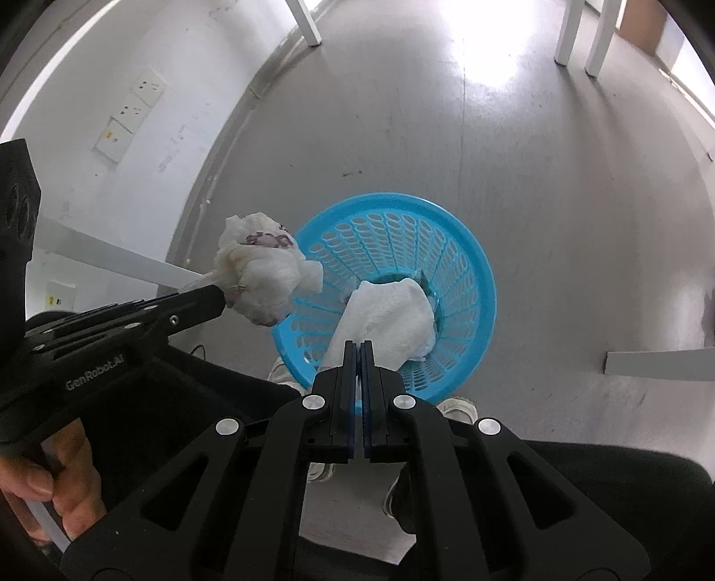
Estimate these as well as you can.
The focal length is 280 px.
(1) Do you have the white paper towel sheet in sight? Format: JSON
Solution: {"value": true}
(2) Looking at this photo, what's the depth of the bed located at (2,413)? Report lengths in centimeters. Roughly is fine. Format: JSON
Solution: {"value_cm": null}
